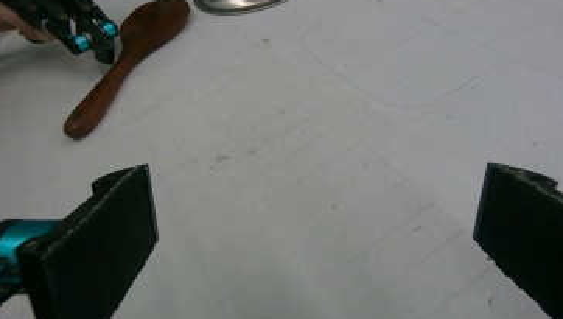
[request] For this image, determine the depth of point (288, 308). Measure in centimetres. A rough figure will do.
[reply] roughly 15 cm
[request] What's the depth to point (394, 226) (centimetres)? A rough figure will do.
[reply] roughly 17 cm
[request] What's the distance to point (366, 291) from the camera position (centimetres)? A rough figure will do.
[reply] roughly 15 cm
